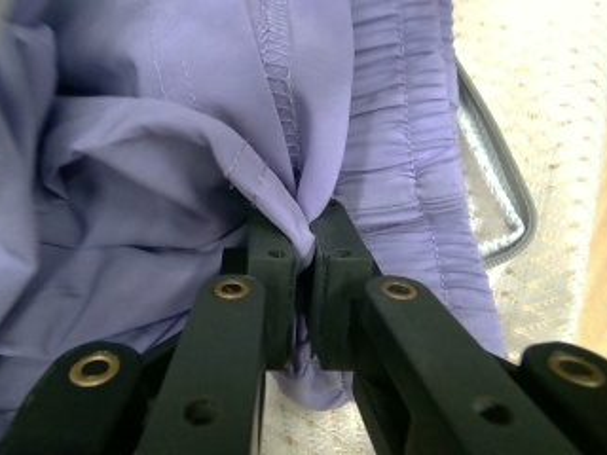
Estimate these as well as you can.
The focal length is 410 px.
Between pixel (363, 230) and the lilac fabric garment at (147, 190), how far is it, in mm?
55 millimetres.

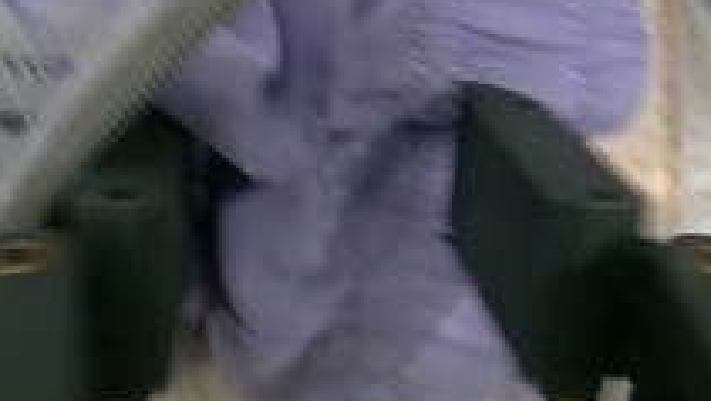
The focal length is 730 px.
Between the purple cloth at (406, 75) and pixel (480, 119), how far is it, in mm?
15 millimetres.

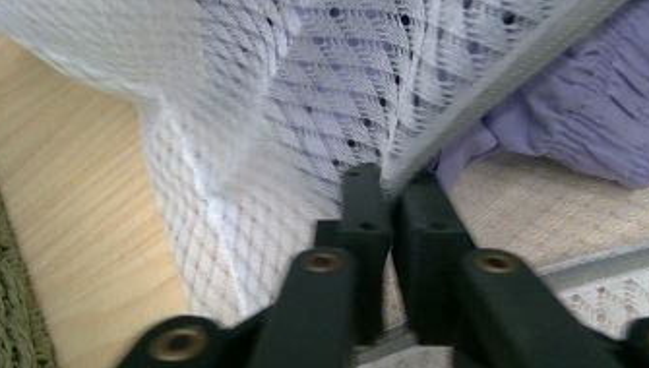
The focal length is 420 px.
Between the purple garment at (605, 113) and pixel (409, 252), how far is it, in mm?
83 millimetres.

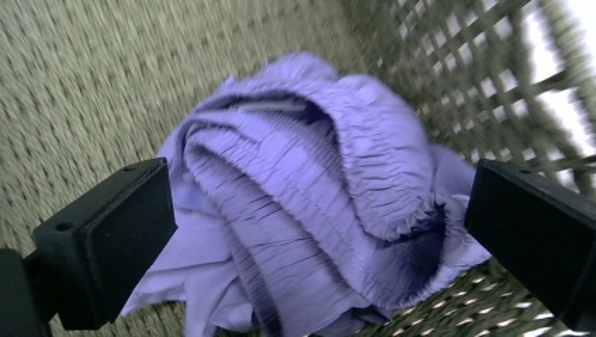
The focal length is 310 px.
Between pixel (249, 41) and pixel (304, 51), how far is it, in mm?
36 millimetres.

